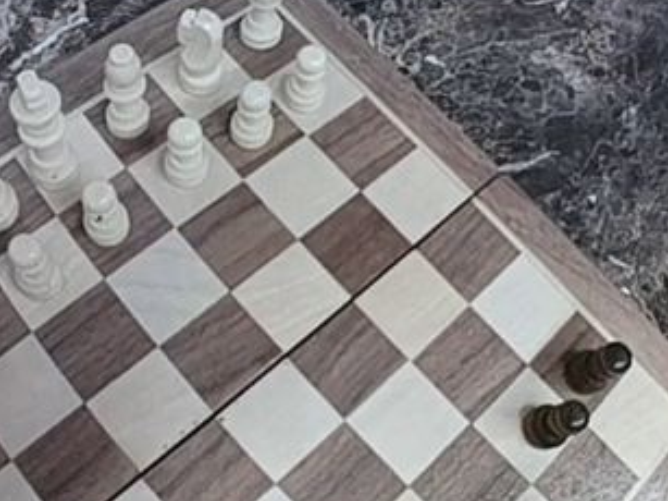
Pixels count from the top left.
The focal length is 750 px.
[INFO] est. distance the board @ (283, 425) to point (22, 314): 9.4cm.
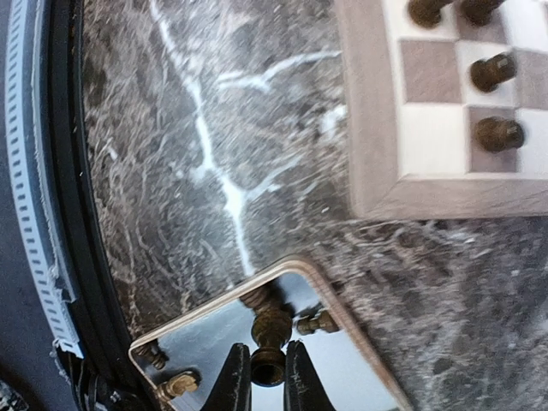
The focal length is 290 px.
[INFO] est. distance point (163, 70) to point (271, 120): 7.7cm.
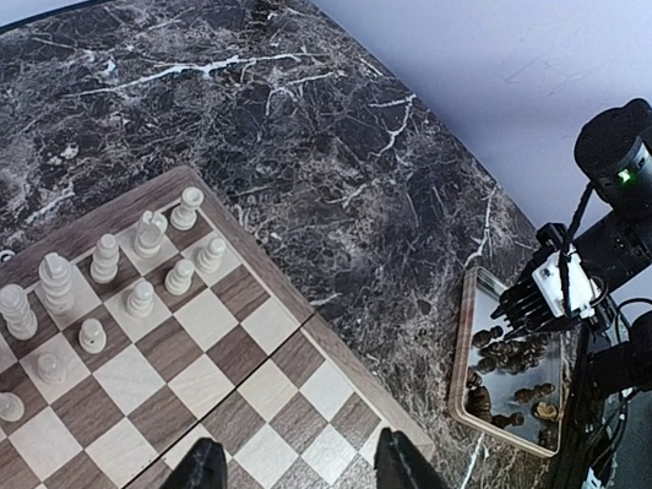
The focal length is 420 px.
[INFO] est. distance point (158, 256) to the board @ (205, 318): 4.9cm.
